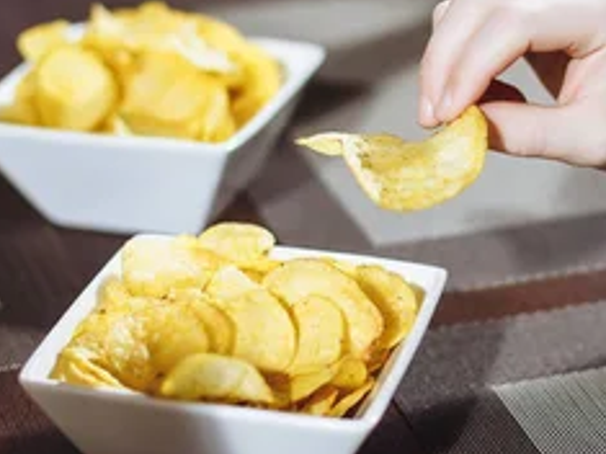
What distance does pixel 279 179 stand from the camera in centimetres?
124

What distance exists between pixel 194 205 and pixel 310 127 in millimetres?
205

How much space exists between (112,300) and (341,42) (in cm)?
59

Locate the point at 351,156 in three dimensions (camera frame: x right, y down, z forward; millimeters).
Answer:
(28, -41, 973)

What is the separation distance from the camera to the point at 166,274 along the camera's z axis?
0.92 m

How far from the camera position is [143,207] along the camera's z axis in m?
1.14

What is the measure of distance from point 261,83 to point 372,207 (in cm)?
12

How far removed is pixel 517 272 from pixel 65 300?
29cm

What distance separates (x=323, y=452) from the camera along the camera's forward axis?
0.82 m

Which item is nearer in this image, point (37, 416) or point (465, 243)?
point (37, 416)

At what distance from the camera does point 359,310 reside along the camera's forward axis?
876 mm

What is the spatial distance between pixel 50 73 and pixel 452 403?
0.38 meters

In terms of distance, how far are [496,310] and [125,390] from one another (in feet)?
1.02

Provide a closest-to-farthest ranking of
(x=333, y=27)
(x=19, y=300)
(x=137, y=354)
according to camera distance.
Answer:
(x=137, y=354) < (x=19, y=300) < (x=333, y=27)

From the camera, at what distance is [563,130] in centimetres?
101

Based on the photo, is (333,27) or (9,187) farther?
(333,27)

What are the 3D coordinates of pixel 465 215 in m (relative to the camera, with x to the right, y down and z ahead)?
(0.11, -0.01, 1.19)

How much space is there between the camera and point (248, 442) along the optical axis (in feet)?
2.70

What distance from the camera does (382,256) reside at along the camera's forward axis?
114 centimetres

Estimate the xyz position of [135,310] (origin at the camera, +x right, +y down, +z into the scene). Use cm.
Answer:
(-9, 4, 89)

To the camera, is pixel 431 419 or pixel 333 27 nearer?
pixel 431 419

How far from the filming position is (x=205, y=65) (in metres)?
1.15

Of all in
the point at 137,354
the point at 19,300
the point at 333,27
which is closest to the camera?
the point at 137,354
